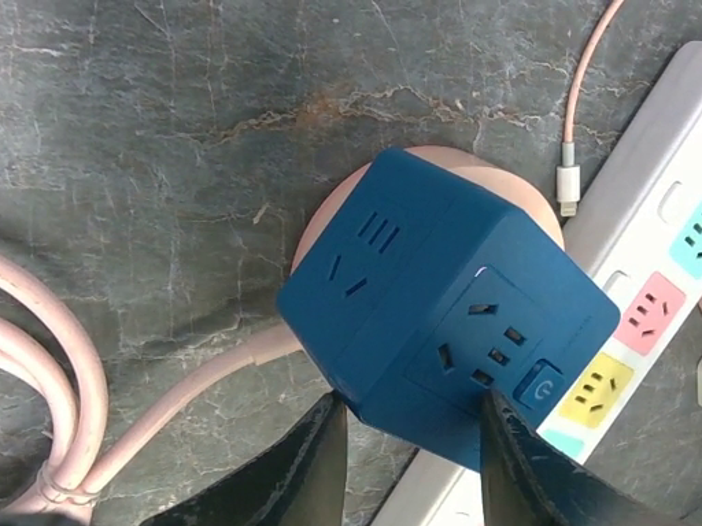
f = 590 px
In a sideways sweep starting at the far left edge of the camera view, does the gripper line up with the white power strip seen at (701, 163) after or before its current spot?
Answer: After.
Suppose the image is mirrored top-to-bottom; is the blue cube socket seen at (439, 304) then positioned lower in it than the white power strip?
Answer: No.
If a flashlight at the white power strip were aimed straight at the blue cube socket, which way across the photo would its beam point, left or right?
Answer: Left.
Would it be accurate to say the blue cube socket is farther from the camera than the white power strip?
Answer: No.
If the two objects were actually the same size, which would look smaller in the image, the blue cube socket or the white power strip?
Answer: The white power strip.
